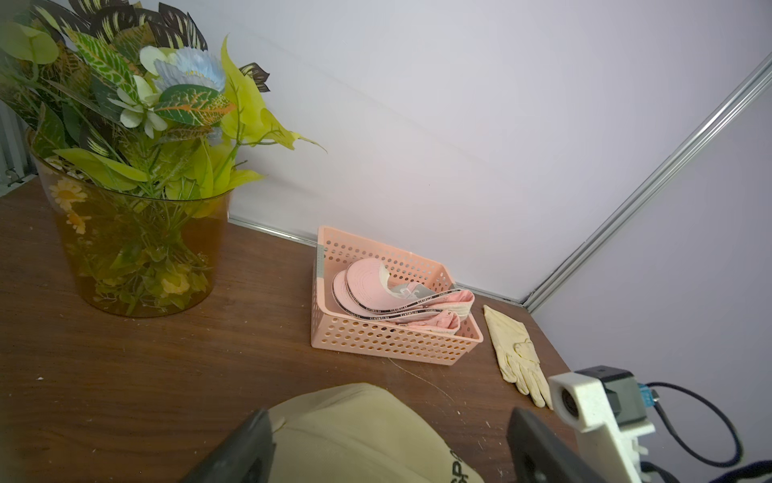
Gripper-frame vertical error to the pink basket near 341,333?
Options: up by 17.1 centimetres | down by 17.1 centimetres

down by 17.1 centimetres

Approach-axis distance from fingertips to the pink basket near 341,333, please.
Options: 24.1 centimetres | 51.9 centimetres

24.1 centimetres

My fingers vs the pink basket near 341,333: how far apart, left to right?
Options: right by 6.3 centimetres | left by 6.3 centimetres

left by 6.3 centimetres

